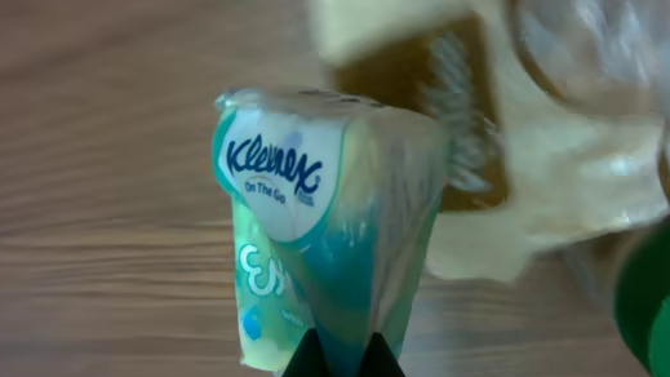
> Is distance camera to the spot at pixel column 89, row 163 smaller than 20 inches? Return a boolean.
True
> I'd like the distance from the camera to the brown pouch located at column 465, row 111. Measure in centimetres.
About 18.3 centimetres.
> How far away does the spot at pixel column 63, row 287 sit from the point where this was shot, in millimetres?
Approximately 257 millimetres.
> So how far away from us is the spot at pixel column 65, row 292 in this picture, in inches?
Estimated at 10.2 inches.
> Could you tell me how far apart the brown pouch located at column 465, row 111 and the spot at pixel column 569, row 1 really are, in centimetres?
Roughly 5.8 centimetres.
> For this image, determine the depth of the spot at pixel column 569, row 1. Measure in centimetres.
That's 16.3 centimetres.
